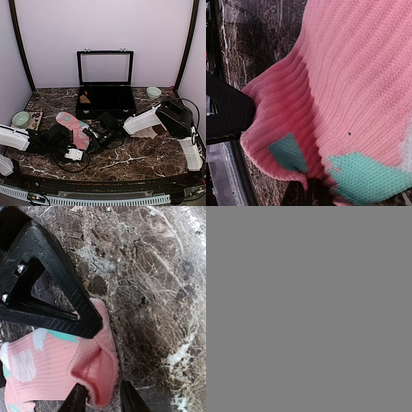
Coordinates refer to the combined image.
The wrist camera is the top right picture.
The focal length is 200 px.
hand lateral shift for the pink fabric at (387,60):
right: 2.3 cm
